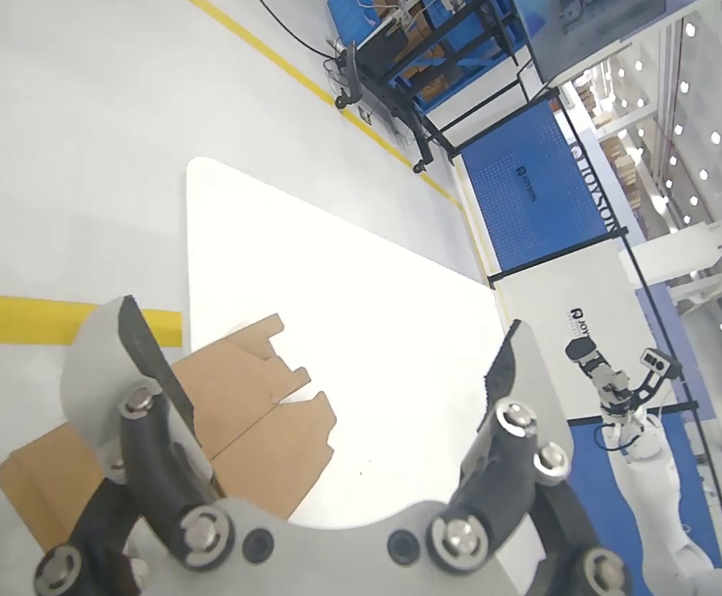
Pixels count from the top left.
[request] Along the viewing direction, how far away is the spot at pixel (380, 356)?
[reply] 49.4 centimeters
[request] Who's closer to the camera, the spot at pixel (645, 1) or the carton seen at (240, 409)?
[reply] the carton seen at (240, 409)
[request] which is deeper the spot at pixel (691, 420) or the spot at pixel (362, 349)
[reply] the spot at pixel (691, 420)
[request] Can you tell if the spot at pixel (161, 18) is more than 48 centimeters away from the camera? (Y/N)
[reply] Y
